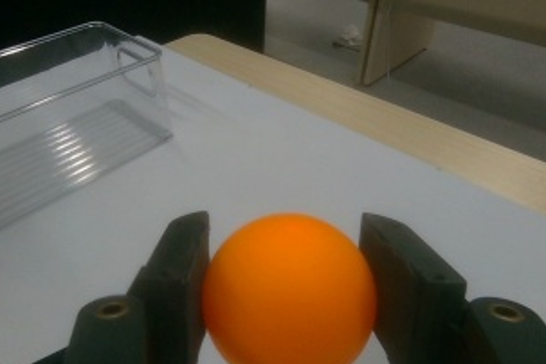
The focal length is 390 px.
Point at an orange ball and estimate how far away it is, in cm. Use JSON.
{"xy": [289, 289], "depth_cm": 7.4}
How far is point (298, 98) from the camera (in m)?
0.419
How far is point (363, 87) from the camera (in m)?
1.730
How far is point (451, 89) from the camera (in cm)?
172.2
